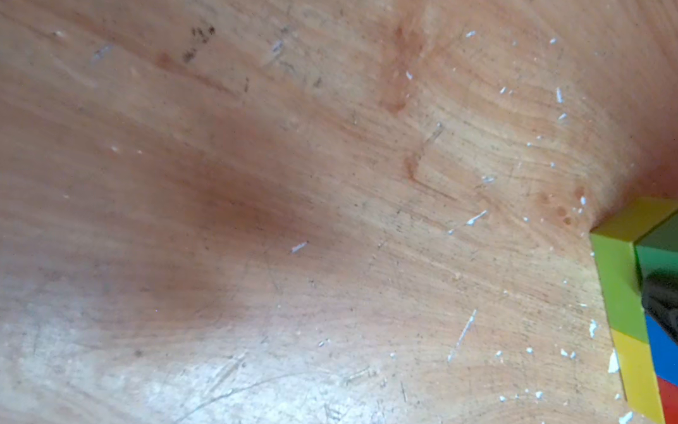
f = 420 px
Prompt: Any idea how far the spot at pixel (255, 404) is from the spot at pixel (487, 74), in centimetres? Reply in plain English.
Response: Approximately 12.9 cm.

Prompt: Depth estimate for the spot at pixel (487, 74), please. (in centimetres) Reply in plain English.
Response: Looks like 14.8 cm.

Prompt: Which is farther away in this picture, the spot at pixel (630, 211) or the spot at pixel (241, 404)? Reply in plain English.
Response: Probably the spot at pixel (630, 211).

Prompt: Depth estimate for the spot at pixel (136, 85), please. (in centimetres) Reply in plain English.
Response: Estimated at 11.5 cm.

Prompt: Check: the spot at pixel (484, 180) nearer than 20 cm to camera? Yes or no?
Response: yes

